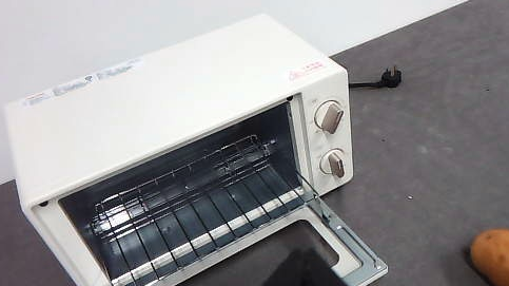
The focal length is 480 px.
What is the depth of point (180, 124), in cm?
49.6
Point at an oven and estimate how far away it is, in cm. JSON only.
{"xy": [170, 140], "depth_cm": 47.5}
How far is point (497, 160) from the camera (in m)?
0.695
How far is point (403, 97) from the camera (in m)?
0.836
